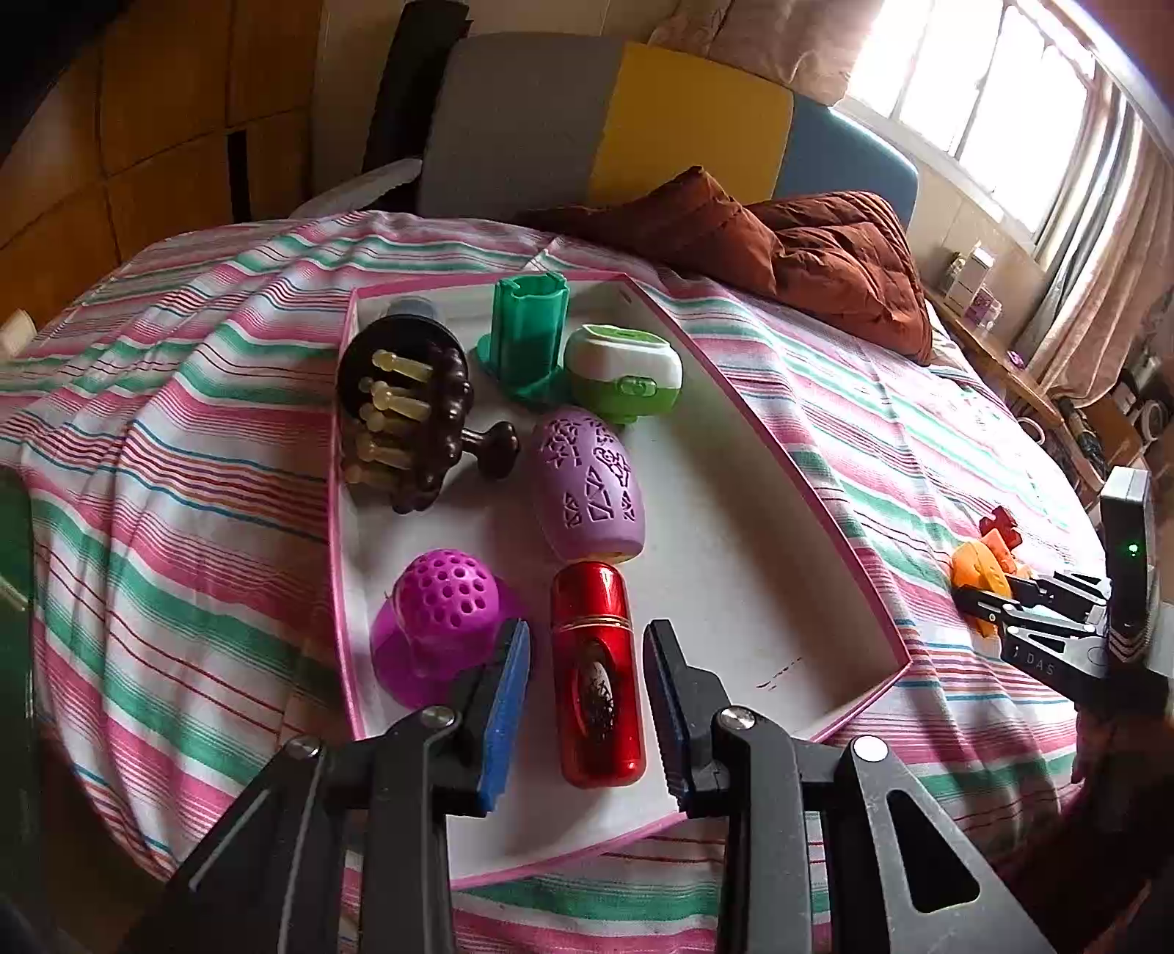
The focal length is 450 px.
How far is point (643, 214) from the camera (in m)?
0.360
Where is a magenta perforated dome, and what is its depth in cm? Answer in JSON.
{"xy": [441, 624], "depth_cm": 11.1}
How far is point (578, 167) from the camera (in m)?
0.734
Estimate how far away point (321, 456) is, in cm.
18.7
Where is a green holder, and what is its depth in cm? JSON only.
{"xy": [530, 331], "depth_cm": 20.4}
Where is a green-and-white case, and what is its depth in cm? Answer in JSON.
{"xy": [624, 371], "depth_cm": 18.4}
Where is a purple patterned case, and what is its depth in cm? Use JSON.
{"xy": [591, 492], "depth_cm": 16.1}
